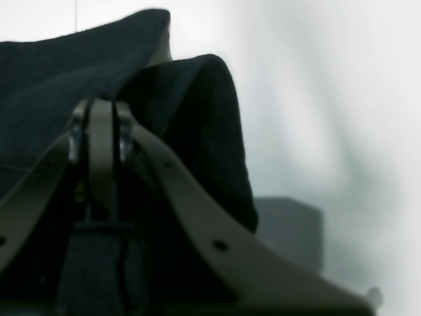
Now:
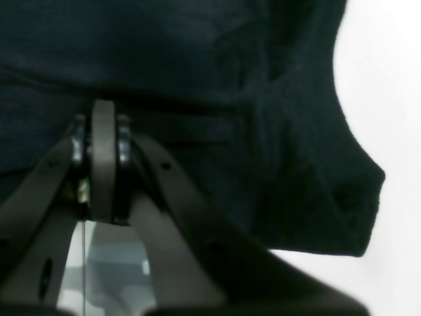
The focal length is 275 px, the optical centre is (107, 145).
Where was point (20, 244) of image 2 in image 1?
on the gripper
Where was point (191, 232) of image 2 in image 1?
on the gripper
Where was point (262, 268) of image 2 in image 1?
on the gripper
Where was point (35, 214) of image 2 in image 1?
on the gripper
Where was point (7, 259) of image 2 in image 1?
on the gripper
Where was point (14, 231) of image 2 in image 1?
on the gripper
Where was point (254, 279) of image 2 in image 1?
on the gripper
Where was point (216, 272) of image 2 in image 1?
on the gripper
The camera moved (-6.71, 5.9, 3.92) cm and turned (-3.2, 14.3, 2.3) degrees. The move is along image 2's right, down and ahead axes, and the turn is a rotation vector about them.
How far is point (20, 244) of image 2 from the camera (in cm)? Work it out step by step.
Same point in image 1: it moves with the camera, so can't triangulate
Depth ≈ 5.7 cm
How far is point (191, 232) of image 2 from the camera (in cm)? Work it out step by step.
Same point in image 1: it moves with the camera, so can't triangulate
Depth ≈ 6.0 cm
